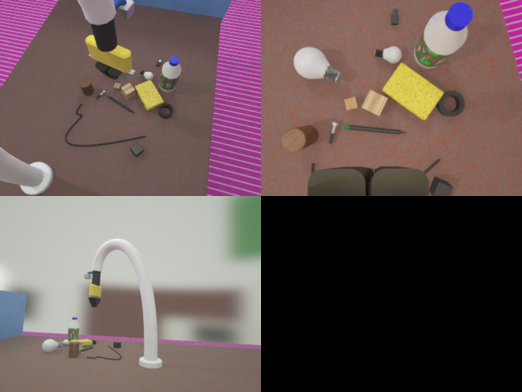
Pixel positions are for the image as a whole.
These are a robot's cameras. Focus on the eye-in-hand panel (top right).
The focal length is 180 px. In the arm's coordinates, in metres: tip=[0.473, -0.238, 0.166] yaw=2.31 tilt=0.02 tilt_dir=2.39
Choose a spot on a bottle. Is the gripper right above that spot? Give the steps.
Bottle: at (443, 35)
Spot straight below the gripper: (379, 138)
Gap right in the image ≈ 0.090 m
Gap up in the image ≈ 0.157 m
Image right, in the arm's axes = (cos(yaw), sin(yaw)) = (cos(2.31), sin(2.31)) = (-0.674, 0.739)
Image up, in the arm's axes = (-sin(yaw), cos(yaw)) = (-0.739, -0.674)
Move = gap right * image right + gap up * image up = 0.090 * (-0.674, 0.739) + 0.157 * (-0.739, -0.674) = (-0.177, -0.039) m
New position = tip + move = (0.473, -0.238) + (-0.177, -0.039) = (0.296, -0.277) m
Length of the move = sqrt((-0.177)^2 + (-0.039)^2) = 0.181 m
Lined up (within 0.02 m)? 0.181 >= 0.02, so no
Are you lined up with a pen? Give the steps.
Pen: at (373, 129)
Spot straight below the gripper: (379, 138)
Gap right in the image ≈ -0.011 m
Gap up in the image ≈ 0.019 m
Image right, in the arm's axes = (cos(yaw), sin(yaw)) = (cos(2.31), sin(2.31)) = (-0.674, 0.739)
Image up, in the arm's axes = (-sin(yaw), cos(yaw)) = (-0.739, -0.674)
Move = gap right * image right + gap up * image up = -0.011 * (-0.674, 0.739) + 0.019 * (-0.739, -0.674) = (-0.007, -0.021) m
New position = tip + move = (0.473, -0.238) + (-0.007, -0.021) = (0.466, -0.259) m
Length of the move = sqrt((-0.007)^2 + (-0.021)^2) = 0.022 m
Lined up (within 0.02 m)? 0.022 >= 0.02, so no
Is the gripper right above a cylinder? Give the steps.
Cylinder: at (299, 137)
Spot straight below the gripper: (379, 138)
Gap right in the image ≈ -0.131 m
Gap up in the image ≈ 0.011 m
Image right, in the arm's axes = (cos(yaw), sin(yaw)) = (cos(2.31), sin(2.31)) = (-0.674, 0.739)
Image up, in the arm's axes = (-sin(yaw), cos(yaw)) = (-0.739, -0.674)
Move = gap right * image right + gap up * image up = -0.131 * (-0.674, 0.739) + 0.011 * (-0.739, -0.674) = (0.080, -0.104) m
New position = tip + move = (0.473, -0.238) + (0.080, -0.104) = (0.553, -0.342) m
Length of the move = sqrt(0.080^2 + (-0.104)^2) = 0.131 m
Lined up (within 0.02 m)? 0.131 >= 0.02, so no
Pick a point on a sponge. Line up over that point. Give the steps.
Sponge: at (412, 92)
Spot straight below the gripper: (379, 138)
Gap right in the image ≈ 0.064 m
Gap up in the image ≈ 0.091 m
Image right, in the arm's axes = (cos(yaw), sin(yaw)) = (cos(2.31), sin(2.31)) = (-0.674, 0.739)
Image up, in the arm's axes = (-sin(yaw), cos(yaw)) = (-0.739, -0.674)
Move = gap right * image right + gap up * image up = 0.064 * (-0.674, 0.739) + 0.091 * (-0.739, -0.674) = (-0.110, -0.014) m
New position = tip + move = (0.473, -0.238) + (-0.110, -0.014) = (0.363, -0.252) m
Length of the move = sqrt((-0.110)^2 + (-0.014)^2) = 0.111 m
Lined up before moving (within 0.02 m)? 0.111 >= 0.02, so no
